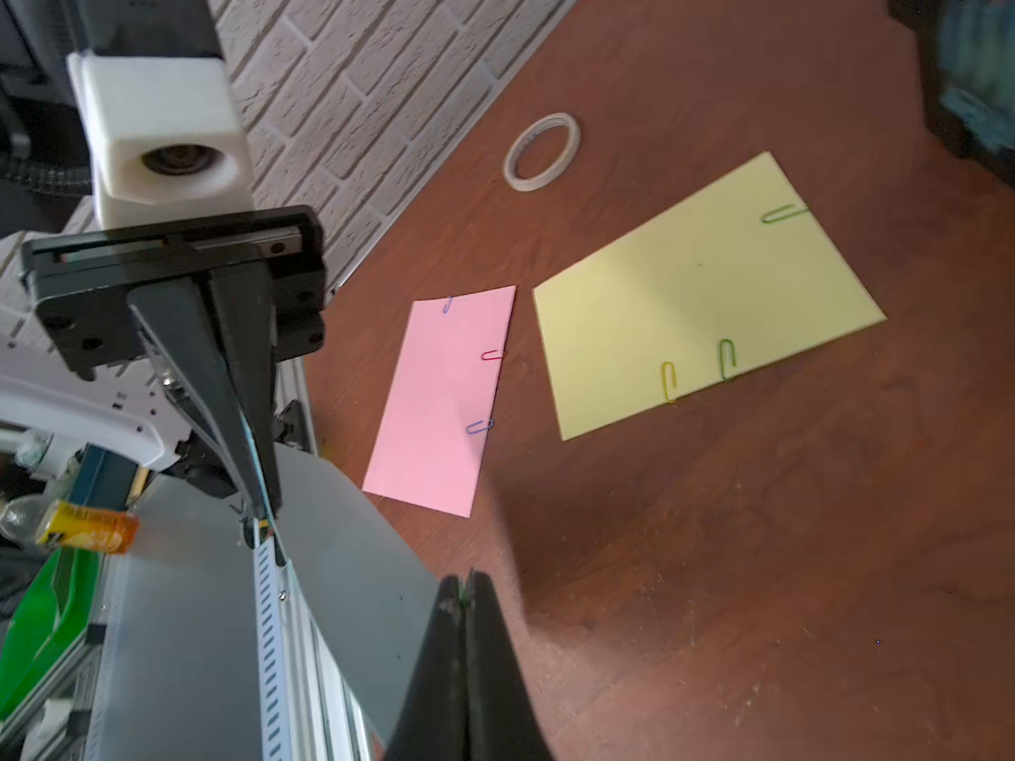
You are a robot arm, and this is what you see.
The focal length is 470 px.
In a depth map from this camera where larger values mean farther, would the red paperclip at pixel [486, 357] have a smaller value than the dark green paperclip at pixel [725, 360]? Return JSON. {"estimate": "no"}
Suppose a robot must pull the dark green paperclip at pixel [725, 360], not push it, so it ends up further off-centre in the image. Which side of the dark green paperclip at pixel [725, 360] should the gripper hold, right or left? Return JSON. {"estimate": "right"}
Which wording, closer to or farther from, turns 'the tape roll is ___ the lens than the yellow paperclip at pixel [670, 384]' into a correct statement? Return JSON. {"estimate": "farther from"}
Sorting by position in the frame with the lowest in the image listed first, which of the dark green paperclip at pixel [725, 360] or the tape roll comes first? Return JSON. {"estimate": "the dark green paperclip"}
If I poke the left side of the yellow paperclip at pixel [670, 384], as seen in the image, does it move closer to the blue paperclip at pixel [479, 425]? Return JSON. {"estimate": "no"}
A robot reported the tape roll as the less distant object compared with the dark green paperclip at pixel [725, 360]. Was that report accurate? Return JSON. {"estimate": "no"}
